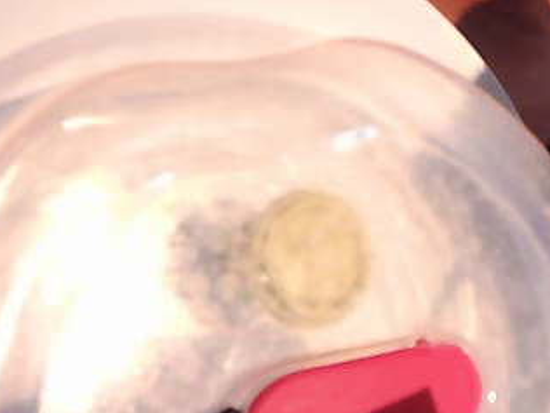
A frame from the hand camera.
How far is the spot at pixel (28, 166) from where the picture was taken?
Looks like 17 cm.

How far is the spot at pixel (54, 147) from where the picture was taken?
Looks like 18 cm.

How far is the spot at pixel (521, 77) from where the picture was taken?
Looks like 25 cm.

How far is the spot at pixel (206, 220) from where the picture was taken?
Looks like 19 cm.

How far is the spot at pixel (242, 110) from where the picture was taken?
Looks like 20 cm.

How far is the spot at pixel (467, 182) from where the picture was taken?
Looks like 21 cm.

